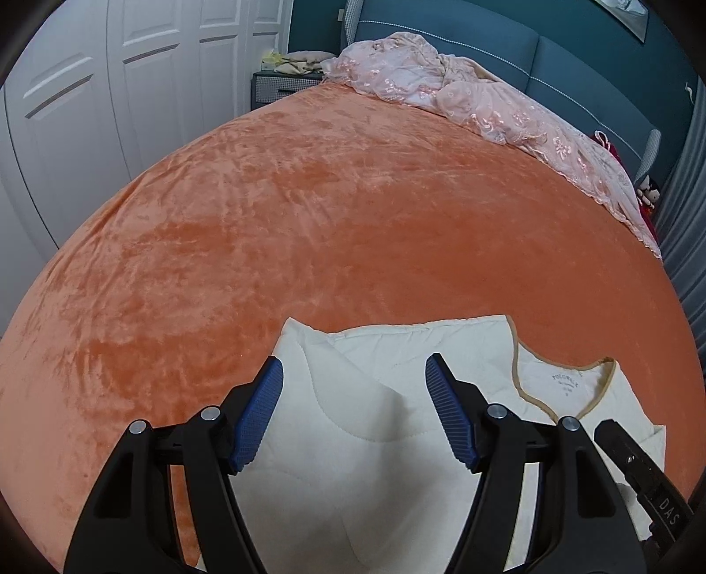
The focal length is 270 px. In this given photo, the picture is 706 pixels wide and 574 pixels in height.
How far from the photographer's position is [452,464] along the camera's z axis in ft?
0.396

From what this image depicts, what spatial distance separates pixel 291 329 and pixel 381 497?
0.114 meters

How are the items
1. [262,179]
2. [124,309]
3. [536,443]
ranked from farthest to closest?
[262,179], [124,309], [536,443]

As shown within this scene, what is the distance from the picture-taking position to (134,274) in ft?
0.697

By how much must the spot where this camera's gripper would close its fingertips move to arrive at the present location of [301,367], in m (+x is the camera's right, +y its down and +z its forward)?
(-0.028, 0.011, 0.018)

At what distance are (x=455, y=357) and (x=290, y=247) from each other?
187 mm

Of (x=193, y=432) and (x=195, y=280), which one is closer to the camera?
(x=193, y=432)

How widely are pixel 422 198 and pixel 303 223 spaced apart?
0.183 m

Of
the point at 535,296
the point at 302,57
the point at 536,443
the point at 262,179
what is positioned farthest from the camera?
the point at 302,57

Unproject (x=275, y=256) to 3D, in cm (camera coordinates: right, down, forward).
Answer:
(-7.6, -3.0, 26.1)

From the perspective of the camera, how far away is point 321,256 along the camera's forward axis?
27.0 cm

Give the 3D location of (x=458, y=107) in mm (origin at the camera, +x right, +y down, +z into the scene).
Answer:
(360, -602, 721)

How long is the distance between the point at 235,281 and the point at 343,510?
203 mm

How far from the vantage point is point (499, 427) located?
6.4 centimetres

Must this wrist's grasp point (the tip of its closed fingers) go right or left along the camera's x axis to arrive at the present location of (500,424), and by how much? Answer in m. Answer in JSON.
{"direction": "right", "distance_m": 0.045}

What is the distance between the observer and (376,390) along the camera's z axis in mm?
144

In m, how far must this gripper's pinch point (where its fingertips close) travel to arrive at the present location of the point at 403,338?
0.079

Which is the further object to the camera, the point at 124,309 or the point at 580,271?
the point at 580,271

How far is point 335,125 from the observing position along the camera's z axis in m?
0.517

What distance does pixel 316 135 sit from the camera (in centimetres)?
46.1

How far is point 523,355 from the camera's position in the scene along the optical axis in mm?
212

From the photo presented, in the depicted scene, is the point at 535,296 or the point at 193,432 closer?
the point at 193,432

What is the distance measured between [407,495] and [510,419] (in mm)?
84

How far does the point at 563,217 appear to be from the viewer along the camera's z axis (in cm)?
46.7

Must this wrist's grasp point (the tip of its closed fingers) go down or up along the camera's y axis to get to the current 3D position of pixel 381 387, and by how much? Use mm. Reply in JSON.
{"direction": "down", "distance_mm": 22}

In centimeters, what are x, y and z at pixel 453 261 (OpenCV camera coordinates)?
(11.8, -2.9, 29.8)
